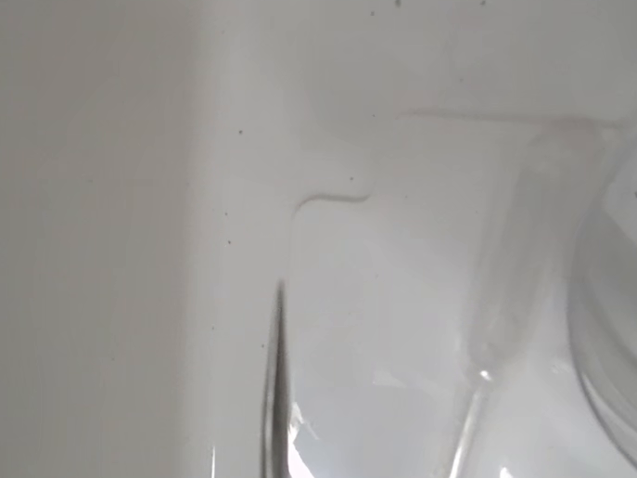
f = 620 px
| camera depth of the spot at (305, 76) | 15.4 cm |
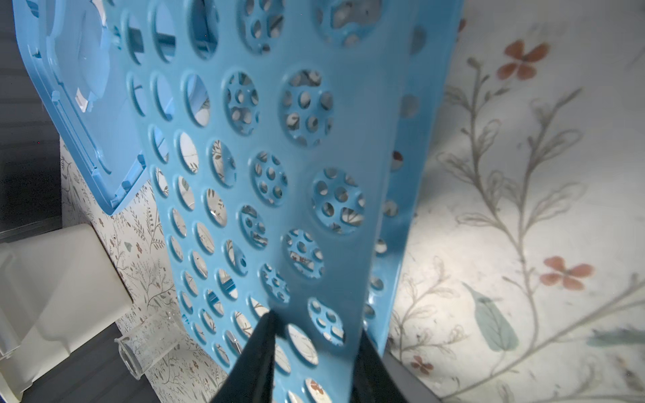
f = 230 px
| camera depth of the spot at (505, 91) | 8.0 cm |
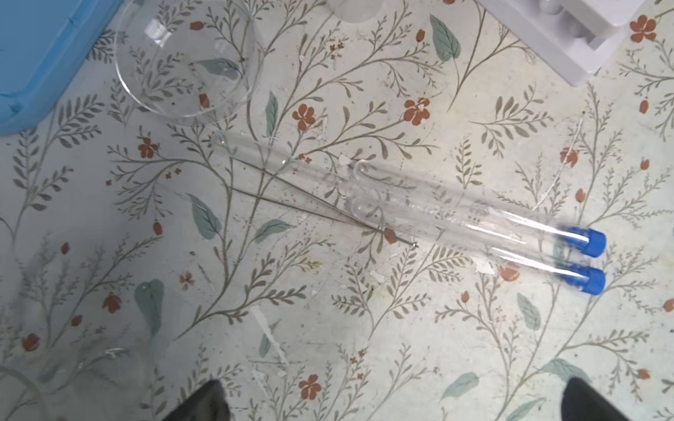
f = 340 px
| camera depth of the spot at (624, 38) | 19.9 cm |
